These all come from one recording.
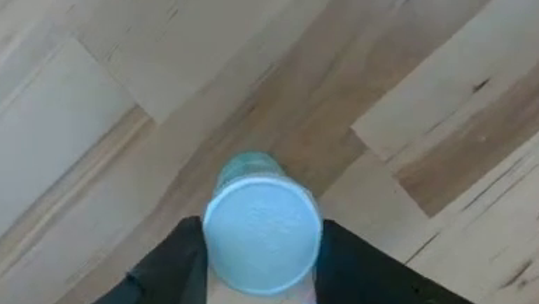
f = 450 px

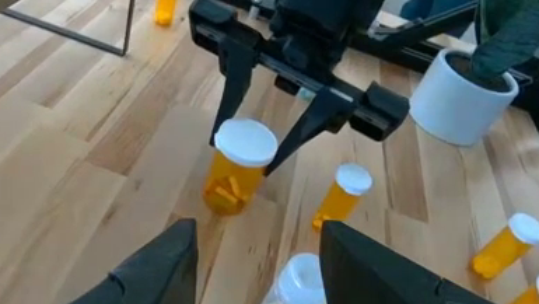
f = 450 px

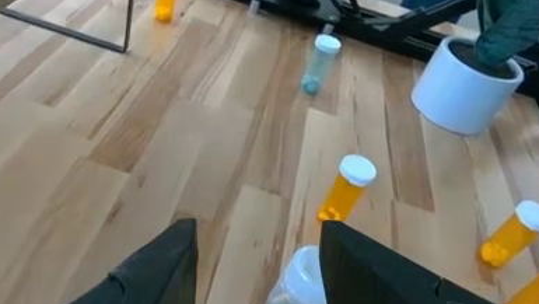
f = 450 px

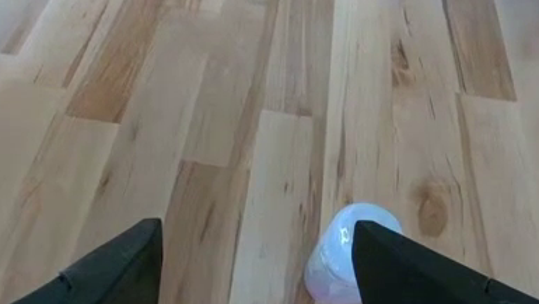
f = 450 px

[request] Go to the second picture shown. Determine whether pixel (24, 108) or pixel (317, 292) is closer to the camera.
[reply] Pixel (317, 292)
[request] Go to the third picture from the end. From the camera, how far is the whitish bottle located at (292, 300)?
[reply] ~10.4 in
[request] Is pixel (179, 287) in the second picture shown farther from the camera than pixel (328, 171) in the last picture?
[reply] No
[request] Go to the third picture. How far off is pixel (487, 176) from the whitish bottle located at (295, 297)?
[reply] ~12.6 in
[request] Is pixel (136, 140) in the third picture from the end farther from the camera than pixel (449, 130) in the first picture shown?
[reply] Yes
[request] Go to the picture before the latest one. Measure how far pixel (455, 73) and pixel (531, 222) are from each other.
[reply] ~8.3 in
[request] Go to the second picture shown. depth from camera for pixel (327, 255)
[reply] ~4.0 in
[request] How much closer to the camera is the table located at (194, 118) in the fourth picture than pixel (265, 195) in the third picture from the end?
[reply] 3.7 in
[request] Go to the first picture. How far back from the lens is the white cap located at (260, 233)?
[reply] ~3.9 in
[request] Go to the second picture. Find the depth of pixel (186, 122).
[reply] ~16.9 in
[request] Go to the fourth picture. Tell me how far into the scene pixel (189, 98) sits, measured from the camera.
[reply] ~11.9 in
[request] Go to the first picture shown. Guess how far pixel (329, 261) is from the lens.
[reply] ~3.6 in
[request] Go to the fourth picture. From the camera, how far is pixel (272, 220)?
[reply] ~10.3 in
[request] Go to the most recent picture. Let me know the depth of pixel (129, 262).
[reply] ~3.0 in
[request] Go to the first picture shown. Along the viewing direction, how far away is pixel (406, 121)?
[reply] ~6.3 in
